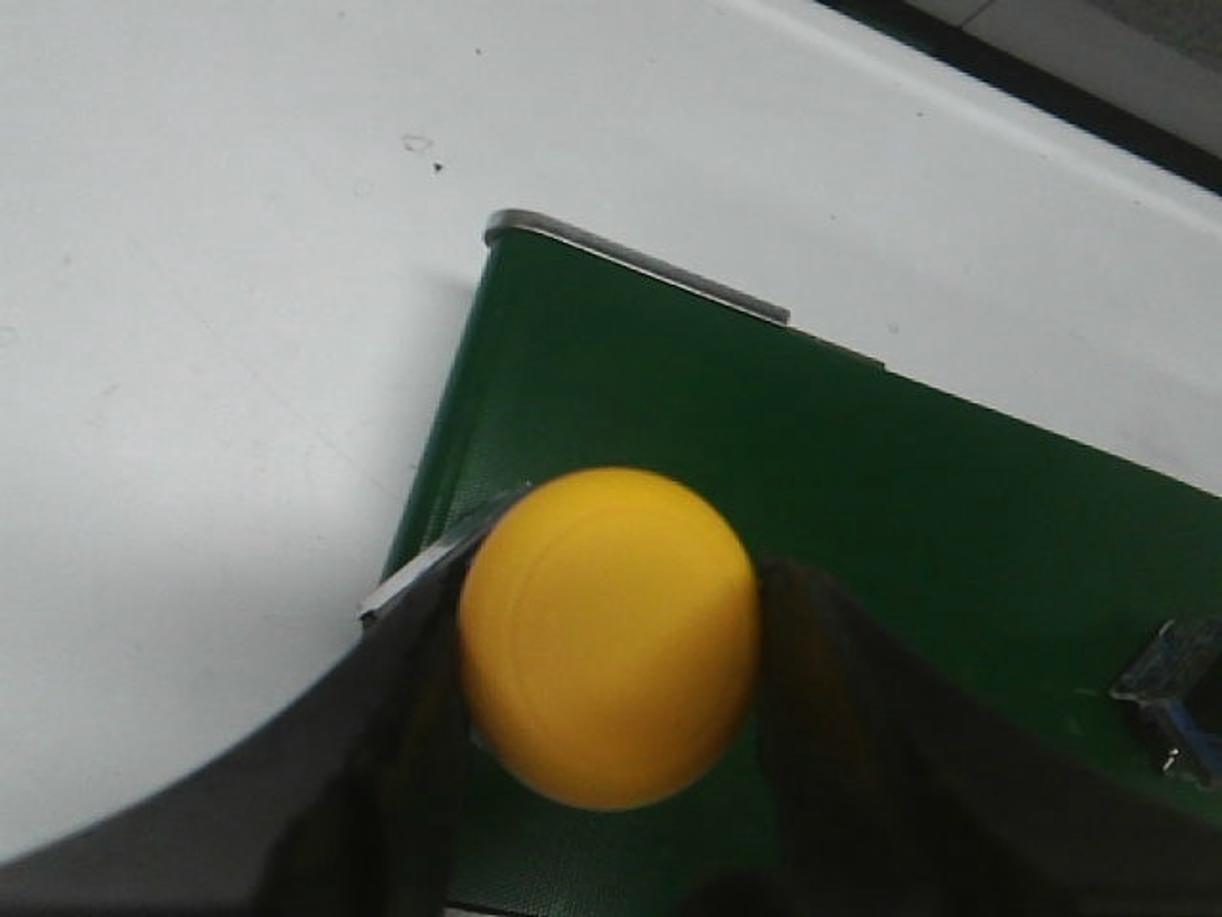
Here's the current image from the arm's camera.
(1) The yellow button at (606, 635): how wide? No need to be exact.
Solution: 4 cm
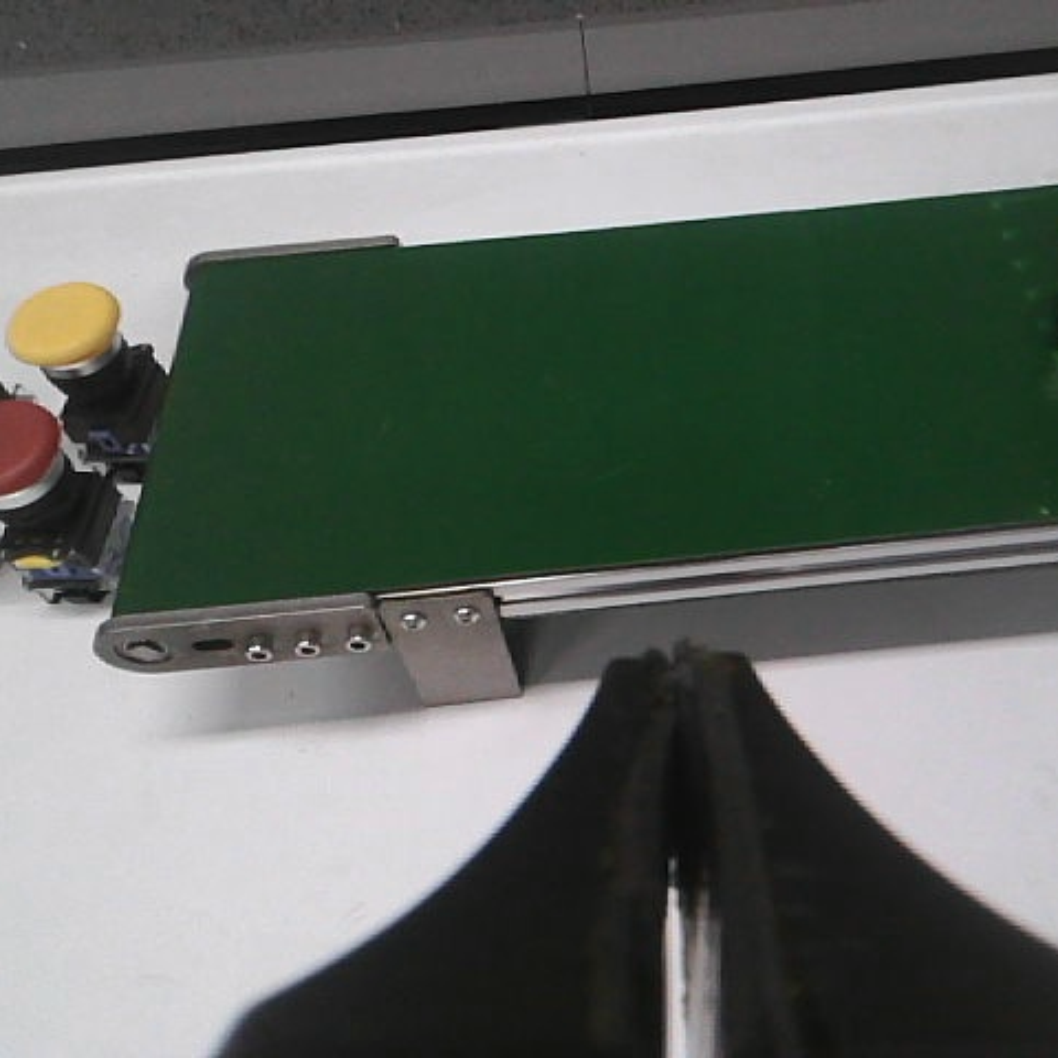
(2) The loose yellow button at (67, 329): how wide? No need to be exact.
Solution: 4 cm
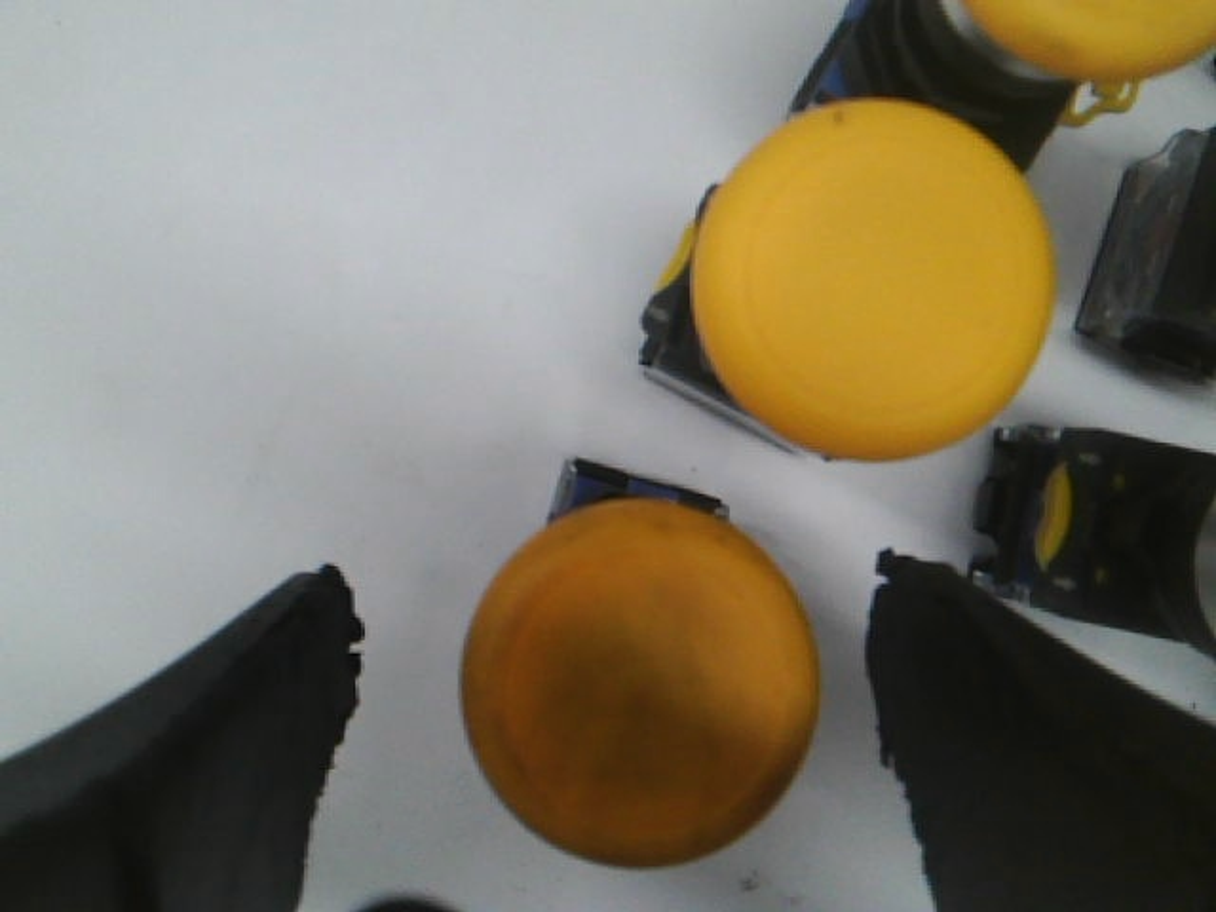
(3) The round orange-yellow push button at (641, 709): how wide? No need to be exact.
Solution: 4 cm
